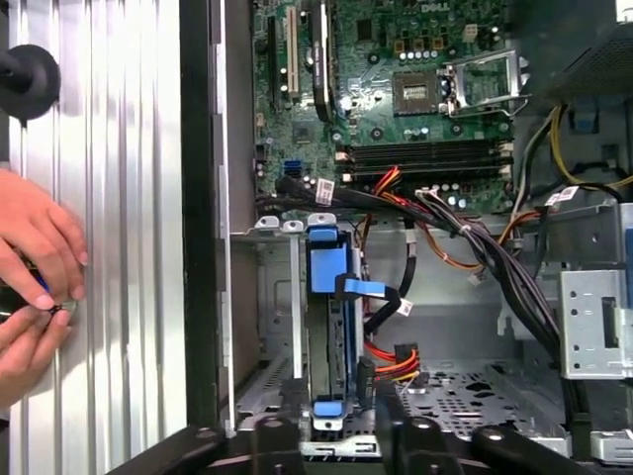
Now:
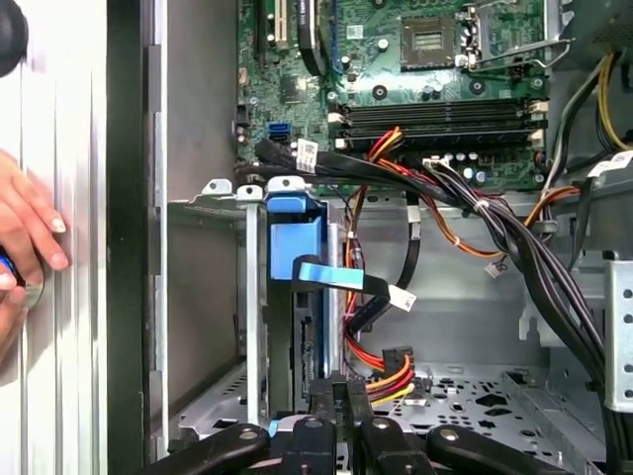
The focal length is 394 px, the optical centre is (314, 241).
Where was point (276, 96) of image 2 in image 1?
[289, 137]
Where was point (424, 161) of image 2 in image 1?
[417, 192]
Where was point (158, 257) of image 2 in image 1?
[224, 277]
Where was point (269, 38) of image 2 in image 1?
[282, 88]
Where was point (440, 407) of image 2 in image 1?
[437, 393]
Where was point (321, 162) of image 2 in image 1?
[337, 196]
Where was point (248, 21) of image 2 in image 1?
[263, 73]
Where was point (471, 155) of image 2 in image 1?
[453, 186]
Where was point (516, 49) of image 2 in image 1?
[487, 101]
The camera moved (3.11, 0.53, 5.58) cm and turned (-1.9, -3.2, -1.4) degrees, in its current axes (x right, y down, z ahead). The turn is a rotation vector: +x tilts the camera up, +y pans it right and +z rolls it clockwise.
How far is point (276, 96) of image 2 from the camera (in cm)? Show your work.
In image 1: (289, 137)
Lens distortion: small
With the camera's turn undone = (289, 137) rotated by (1.9, 3.2, 1.4) degrees = (314, 123)
Shift in x = 314 - 276 = 38 px
Pixels from centre = 314 - 314 = 0 px
Depth = (focal length * move right - pixels from centre * move ahead) / shift = (394 * 3.11 - 0 * 5.58) / 38 = (1225.34 - 0) / 38 = 1225.34 / 38 = 32.2 cm
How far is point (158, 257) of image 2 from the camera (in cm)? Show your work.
In image 1: (224, 277)
Lens distortion: small
With the camera's turn undone = (224, 277) rotated by (1.9, 3.2, 1.4) degrees = (246, 262)
Shift in x = 246 - 158 = 88 px
Pixels from centre = 246 - 314 = -68 px
Depth = (focal length * move right - pixels from centre * move ahead) / shift = (394 * 3.11 - (-68) * 5.58) / 88 = (1225.34 - (-379.44)) / 88 = 1604.78 / 88 = 18.2 cm
